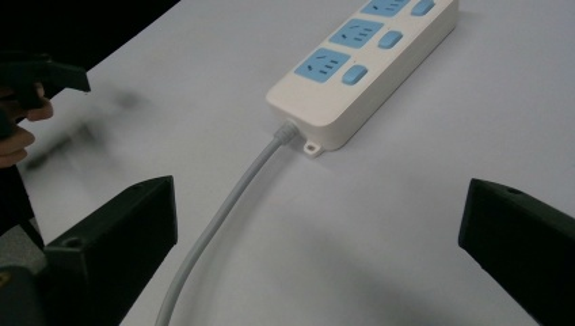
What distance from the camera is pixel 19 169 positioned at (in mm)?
382

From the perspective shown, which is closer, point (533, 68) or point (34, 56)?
point (533, 68)

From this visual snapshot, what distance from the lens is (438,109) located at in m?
0.202

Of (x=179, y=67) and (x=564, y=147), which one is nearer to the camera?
(x=564, y=147)

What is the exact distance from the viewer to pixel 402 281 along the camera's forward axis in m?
0.149

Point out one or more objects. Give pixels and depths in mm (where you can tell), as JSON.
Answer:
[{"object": "strip", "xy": [364, 64], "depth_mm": 214}, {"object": "cable", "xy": [224, 209]}]

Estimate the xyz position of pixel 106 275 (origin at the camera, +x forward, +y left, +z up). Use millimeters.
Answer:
(63, 39, -24)

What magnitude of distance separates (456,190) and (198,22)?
435 mm

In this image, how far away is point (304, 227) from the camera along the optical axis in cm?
18.6

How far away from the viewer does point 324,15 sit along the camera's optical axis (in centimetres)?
33.0

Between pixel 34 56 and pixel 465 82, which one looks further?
pixel 34 56

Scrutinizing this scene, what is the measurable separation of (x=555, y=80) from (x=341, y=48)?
0.140 meters

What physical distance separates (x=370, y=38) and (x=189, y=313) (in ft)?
0.759

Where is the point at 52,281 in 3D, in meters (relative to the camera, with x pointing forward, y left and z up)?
(0.057, 0.046, -0.023)

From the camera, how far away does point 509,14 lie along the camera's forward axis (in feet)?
0.759

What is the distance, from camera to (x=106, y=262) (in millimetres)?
63

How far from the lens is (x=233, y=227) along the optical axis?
205 mm

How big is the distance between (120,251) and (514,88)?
233mm
